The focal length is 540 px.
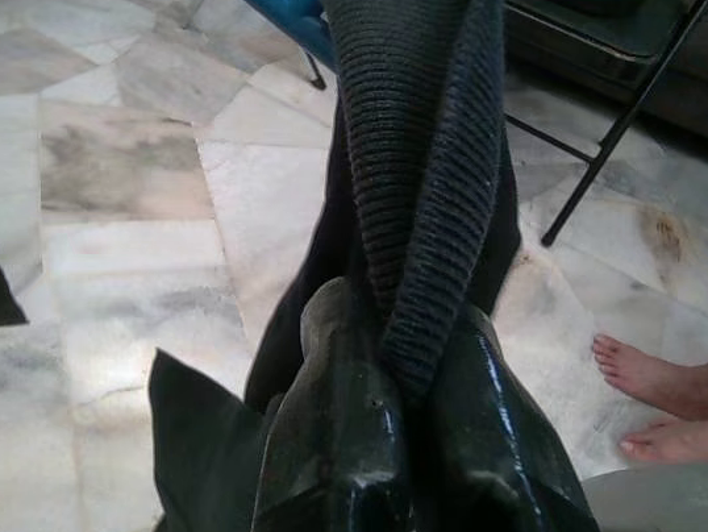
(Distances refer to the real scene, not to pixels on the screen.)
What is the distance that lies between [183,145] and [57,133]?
0.887 feet

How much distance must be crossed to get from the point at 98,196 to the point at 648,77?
3.581 ft

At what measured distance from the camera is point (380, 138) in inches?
2.89

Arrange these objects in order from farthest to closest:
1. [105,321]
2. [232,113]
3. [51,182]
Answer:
[232,113]
[51,182]
[105,321]

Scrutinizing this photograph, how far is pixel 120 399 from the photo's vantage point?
83.3 centimetres

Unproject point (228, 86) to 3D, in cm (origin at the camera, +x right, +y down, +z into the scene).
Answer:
(-31.5, -44.9, 131.6)

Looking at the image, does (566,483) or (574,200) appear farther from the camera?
(574,200)

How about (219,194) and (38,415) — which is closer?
(38,415)

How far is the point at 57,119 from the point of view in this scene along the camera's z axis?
1.166 m

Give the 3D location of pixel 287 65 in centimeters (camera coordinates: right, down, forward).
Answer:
(-17.8, -53.4, 140.3)

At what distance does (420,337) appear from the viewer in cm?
6.4

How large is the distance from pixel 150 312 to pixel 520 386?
94.0 cm

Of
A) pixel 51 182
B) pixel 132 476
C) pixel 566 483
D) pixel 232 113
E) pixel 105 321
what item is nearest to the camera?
pixel 566 483

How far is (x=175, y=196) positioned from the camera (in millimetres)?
1081

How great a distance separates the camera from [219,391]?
0.177 m

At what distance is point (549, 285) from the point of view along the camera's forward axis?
4.068ft

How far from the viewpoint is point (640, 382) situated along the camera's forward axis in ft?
3.634

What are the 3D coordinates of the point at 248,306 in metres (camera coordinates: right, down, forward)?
(-0.191, 0.072, 0.960)

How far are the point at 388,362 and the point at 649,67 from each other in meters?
1.096

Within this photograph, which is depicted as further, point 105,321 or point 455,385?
point 105,321

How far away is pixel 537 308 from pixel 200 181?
782 millimetres

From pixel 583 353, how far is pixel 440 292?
1191 mm

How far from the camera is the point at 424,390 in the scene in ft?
0.208
